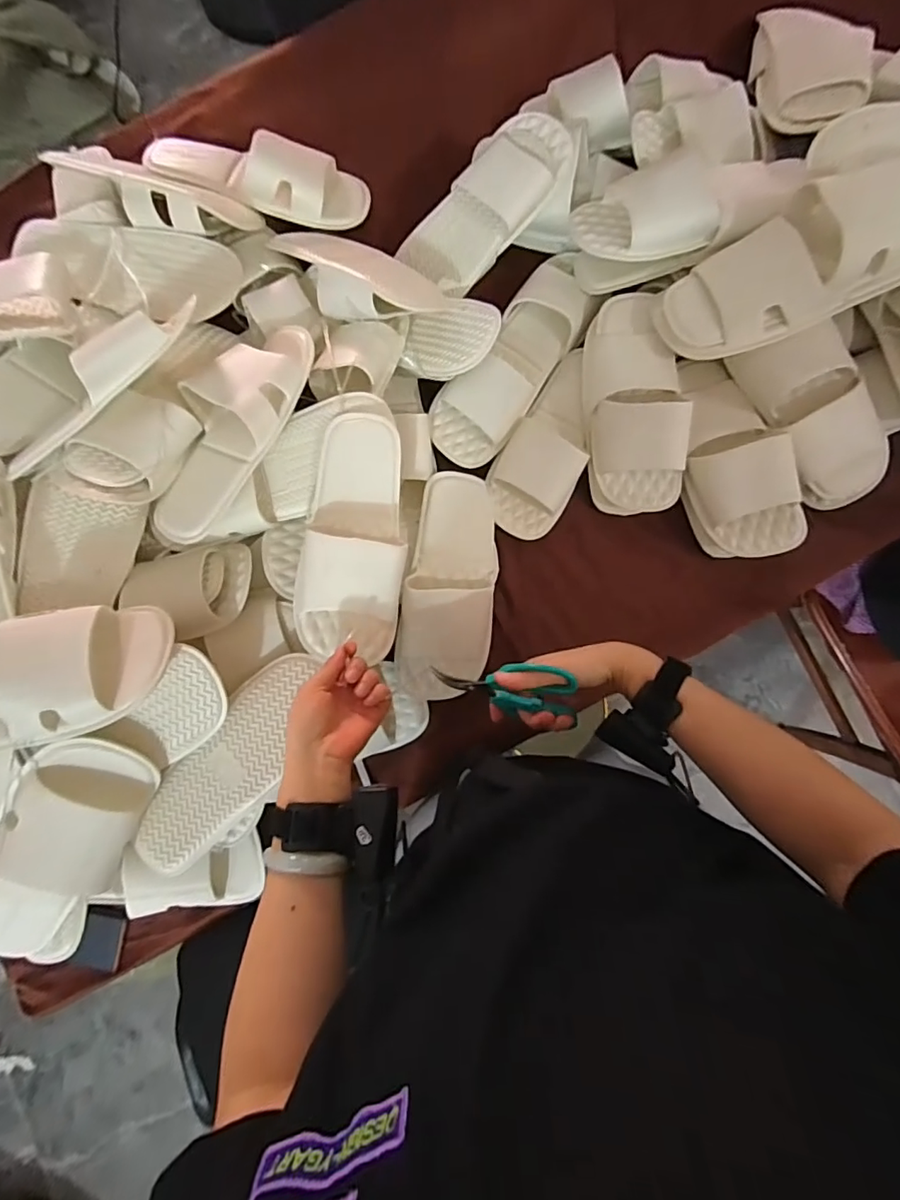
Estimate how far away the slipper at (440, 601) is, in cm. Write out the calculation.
Edge pixels: (463, 473), (434, 701)
Physical size across the line of sight ≈ 27.1 cm
Size in the image = sqrt((463 - 434)^2 + (701 - 473)^2) = 230 px
Focal length ≈ 520 px
Distance = focal length * physical size / size in the image = 520 * 27.1 / 230 = 61.3 cm
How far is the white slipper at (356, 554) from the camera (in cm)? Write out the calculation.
Edge pixels: (365, 413), (328, 658)
Physical size across the line of sight ≈ 26.4 cm
Size in the image = sqrt((365 - 328)^2 + (658 - 413)^2) = 248 px
Distance = focal length * physical size / size in the image = 520 * 26.4 / 248 = 55.4 cm
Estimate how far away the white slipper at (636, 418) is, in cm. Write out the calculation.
Edge pixels: (628, 293), (645, 513)
Physical size across the line of sight ≈ 26.0 cm
Size in the image = sqrt((645 - 628)^2 + (513 - 293)^2) = 221 px
Distance = focal length * physical size / size in the image = 520 * 26.0 / 221 = 61.2 cm
